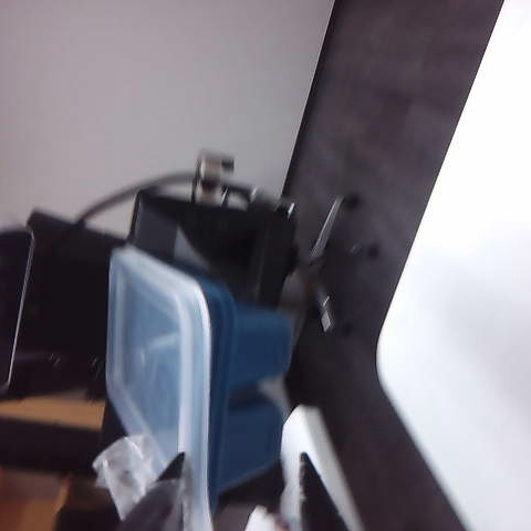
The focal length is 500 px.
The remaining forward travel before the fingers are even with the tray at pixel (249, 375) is 4.1 cm.
